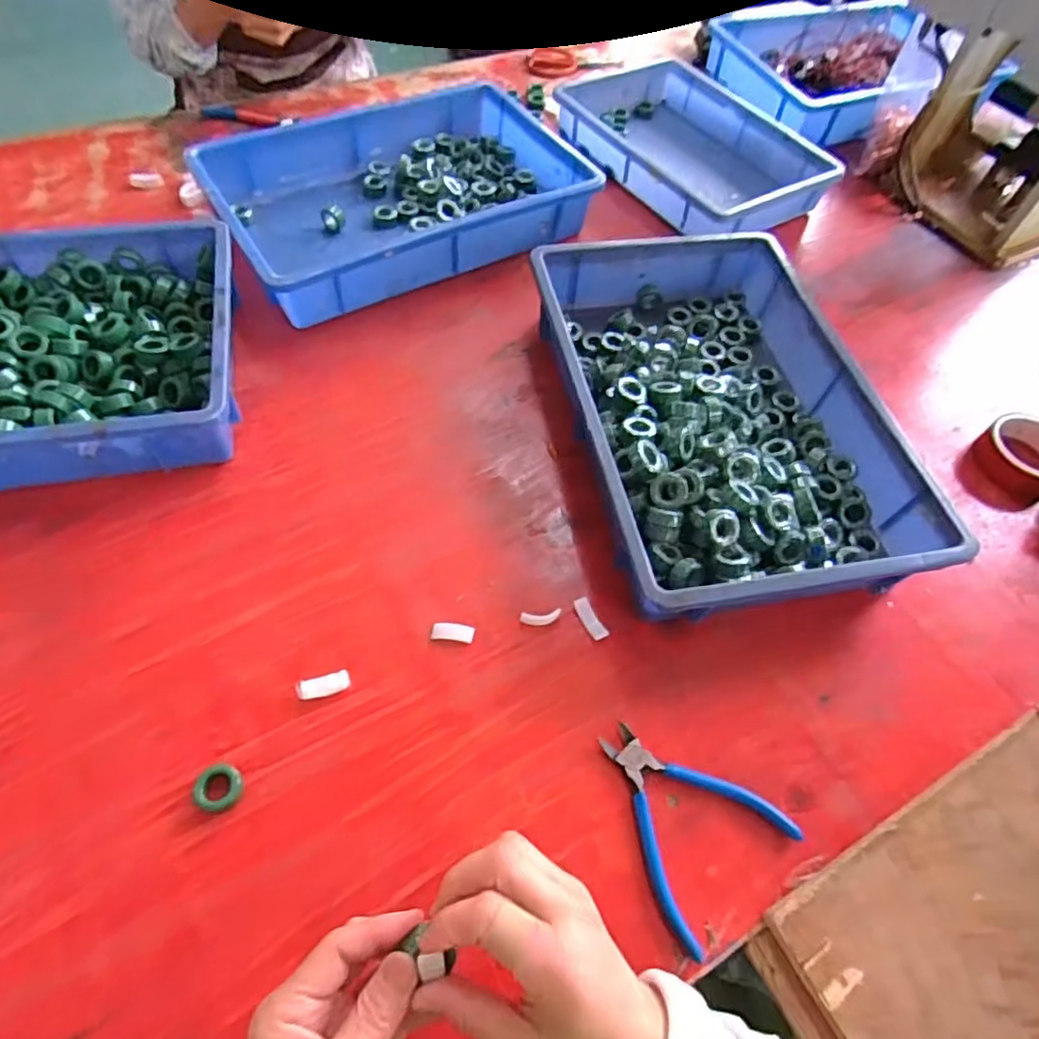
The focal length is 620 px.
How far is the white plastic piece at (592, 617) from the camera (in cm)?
52.9
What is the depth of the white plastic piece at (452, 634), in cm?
51.7
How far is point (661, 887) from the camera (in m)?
0.442
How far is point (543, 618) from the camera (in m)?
0.525
